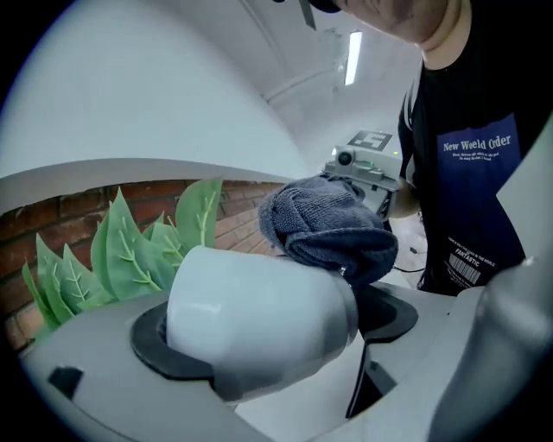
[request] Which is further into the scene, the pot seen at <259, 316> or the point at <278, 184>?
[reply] The point at <278, 184>.
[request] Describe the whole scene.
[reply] A fisheye view shows a smooth white rounded object held between the dark-tipped jaws of a gripper, with a bunched dark-blue cloth just behind it. Green leaves stand in front of a brick wall on the left. On the right, a person in a dark printed shirt is near a pale device with a lens and a black-and-white marker.
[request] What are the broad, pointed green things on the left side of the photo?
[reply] Plant leaves
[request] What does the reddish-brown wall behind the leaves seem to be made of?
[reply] It seems to be made of brick.
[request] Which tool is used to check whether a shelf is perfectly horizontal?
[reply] A spirit level
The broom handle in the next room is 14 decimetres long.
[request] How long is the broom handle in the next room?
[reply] The broom handle is 14 decimetres long.
